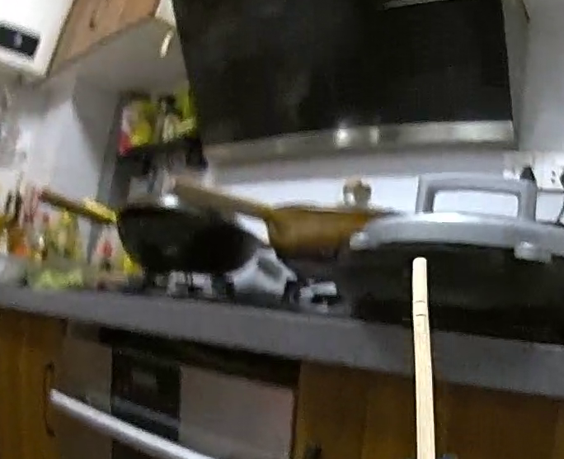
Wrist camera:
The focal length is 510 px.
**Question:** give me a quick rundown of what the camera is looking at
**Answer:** It's a tilted, somewhat blurry view of a kitchen with cookware along a grey counter and a dark range hood above. Wooden cabinets and a built-in appliance with a long metal handle sit below the counter. A pale wooden stick pokes up in the foreground, and blurry colorful items are off to the left.

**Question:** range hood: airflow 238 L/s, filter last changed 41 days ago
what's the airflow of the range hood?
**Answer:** 238 L/s

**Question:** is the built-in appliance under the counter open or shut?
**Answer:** shut

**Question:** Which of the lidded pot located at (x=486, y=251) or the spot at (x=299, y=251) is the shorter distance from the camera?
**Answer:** The lidded pot located at (x=486, y=251)

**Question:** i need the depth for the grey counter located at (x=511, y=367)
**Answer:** Approx. 15 inches

